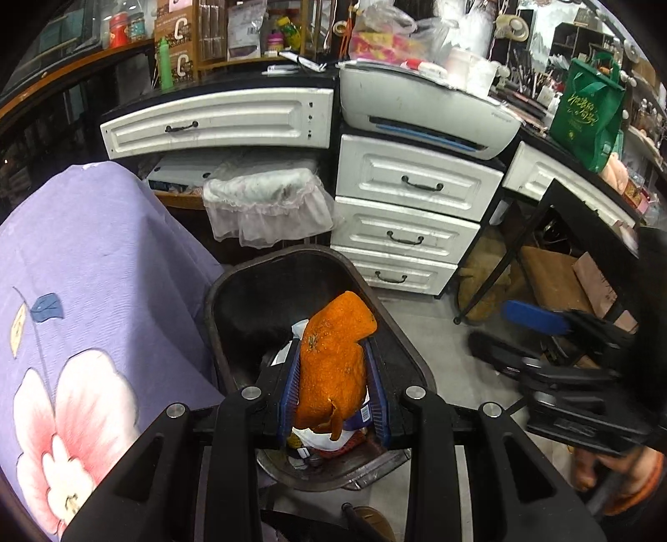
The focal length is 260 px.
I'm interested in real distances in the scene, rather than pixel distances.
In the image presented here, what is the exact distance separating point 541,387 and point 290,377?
4.56 inches

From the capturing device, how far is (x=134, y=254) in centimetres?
12.6

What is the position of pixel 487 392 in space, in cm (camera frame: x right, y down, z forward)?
(55.8, 41.2, 75.1)

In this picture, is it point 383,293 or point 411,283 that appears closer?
point 411,283

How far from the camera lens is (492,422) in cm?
5.6

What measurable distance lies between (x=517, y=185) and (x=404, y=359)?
1.981 feet

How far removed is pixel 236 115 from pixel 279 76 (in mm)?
138

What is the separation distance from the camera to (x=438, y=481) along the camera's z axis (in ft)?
0.133

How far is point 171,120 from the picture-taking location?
47.8 cm

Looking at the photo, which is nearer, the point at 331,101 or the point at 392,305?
the point at 331,101

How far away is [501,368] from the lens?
0.110 metres

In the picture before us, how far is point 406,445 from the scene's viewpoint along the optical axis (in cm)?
6.2

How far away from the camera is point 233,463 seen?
0.149 feet

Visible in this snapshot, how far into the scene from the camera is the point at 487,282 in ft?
2.373

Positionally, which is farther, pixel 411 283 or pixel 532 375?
pixel 411 283

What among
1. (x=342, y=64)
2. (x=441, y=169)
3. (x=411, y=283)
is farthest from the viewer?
(x=411, y=283)

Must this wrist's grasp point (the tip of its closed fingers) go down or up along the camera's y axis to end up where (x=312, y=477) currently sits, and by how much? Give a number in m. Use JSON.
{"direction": "down", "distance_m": 0.159}

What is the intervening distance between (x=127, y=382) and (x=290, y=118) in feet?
1.899

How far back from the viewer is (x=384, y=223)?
69.5 cm

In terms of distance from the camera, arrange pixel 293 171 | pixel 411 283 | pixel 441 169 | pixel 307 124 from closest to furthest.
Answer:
pixel 307 124, pixel 441 169, pixel 293 171, pixel 411 283

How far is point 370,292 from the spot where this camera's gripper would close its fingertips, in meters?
0.205

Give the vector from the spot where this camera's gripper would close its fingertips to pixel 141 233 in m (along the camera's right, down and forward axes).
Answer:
(-0.137, -0.068, 0.011)

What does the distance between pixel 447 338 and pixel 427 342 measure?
9.3cm

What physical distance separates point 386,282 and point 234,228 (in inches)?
20.98

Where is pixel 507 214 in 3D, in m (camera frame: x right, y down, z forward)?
(0.735, -0.276, 0.883)

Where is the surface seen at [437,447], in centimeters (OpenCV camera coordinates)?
(2.6, 4.2, 5.1)

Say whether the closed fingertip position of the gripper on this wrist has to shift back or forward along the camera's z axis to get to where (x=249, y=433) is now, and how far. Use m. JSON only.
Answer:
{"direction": "back", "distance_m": 0.072}
